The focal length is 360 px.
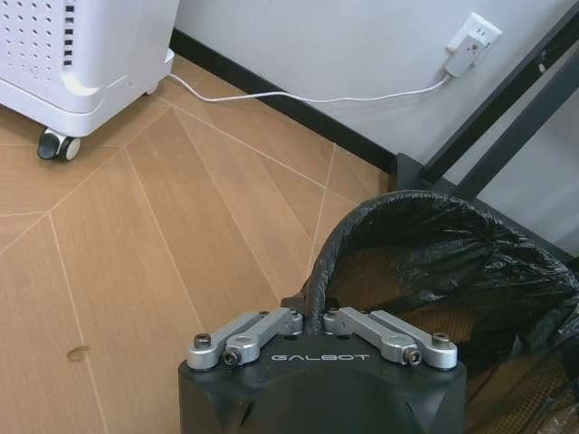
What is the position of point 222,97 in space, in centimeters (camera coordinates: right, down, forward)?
(-17.8, -32.4, 91.7)

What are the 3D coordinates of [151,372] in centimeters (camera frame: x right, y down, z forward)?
(-17.0, 18.3, 43.1)

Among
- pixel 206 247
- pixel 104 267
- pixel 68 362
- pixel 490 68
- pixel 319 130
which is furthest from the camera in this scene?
pixel 319 130

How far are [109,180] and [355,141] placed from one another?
0.668m

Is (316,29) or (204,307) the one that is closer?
(204,307)

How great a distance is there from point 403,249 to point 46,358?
0.399 meters

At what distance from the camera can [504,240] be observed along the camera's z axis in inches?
10.00

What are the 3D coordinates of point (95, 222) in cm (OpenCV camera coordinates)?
(-29.0, 0.0, 52.6)

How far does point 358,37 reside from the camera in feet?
2.798

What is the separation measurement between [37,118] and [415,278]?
0.562 metres

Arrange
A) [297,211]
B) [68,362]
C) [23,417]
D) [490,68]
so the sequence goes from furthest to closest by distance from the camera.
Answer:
1. [490,68]
2. [297,211]
3. [68,362]
4. [23,417]

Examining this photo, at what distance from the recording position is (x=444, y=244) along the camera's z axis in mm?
268

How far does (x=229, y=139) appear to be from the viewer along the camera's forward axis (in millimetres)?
816

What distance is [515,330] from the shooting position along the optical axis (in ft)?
0.836

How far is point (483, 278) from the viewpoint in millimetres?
266

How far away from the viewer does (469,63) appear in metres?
0.808

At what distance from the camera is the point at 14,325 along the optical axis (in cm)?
39.9

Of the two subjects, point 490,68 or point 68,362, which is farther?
point 490,68

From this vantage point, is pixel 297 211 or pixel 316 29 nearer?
pixel 297 211

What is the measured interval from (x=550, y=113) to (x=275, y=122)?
0.607 metres

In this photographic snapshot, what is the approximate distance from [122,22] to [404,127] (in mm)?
729

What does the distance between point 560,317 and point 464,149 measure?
69.8cm

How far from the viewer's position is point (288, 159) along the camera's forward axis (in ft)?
2.865
